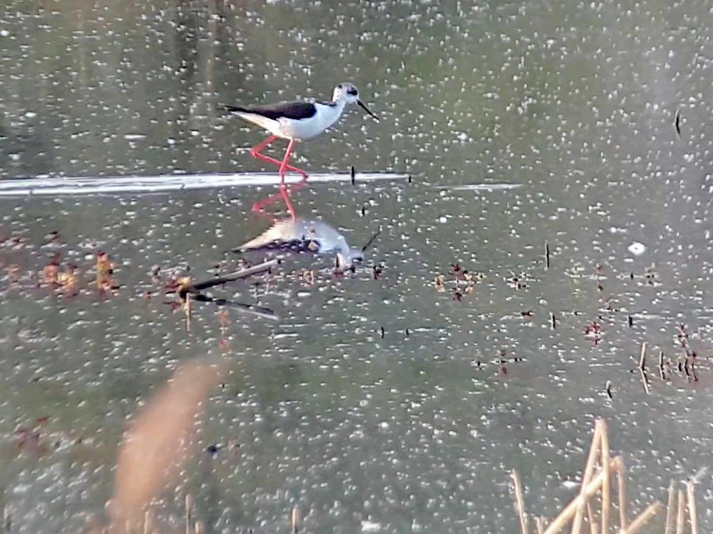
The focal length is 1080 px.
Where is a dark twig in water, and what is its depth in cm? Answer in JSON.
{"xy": [228, 277], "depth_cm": 224.8}
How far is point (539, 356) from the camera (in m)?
2.24
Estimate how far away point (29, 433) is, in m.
2.18
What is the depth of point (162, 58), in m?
2.31
